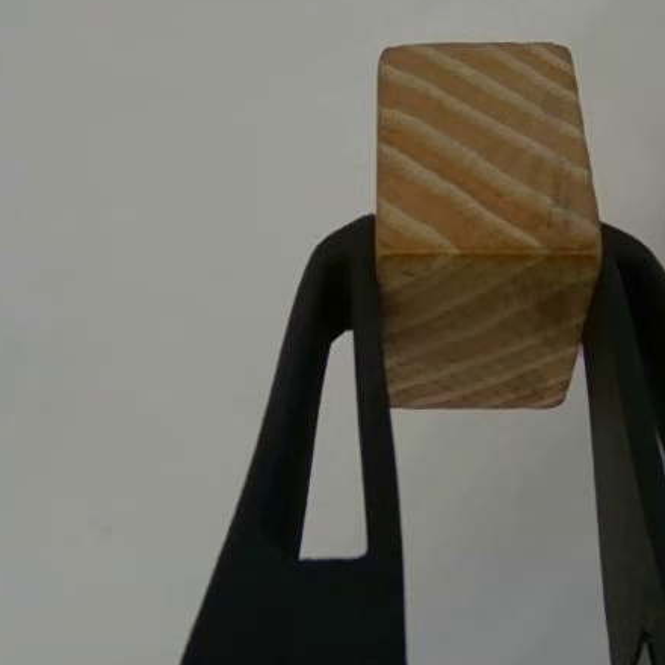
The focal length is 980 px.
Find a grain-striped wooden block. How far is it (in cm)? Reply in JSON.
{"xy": [485, 200], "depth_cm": 11.6}
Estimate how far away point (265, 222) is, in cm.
32.8
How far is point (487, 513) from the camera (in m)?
0.323
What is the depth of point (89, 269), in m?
0.340
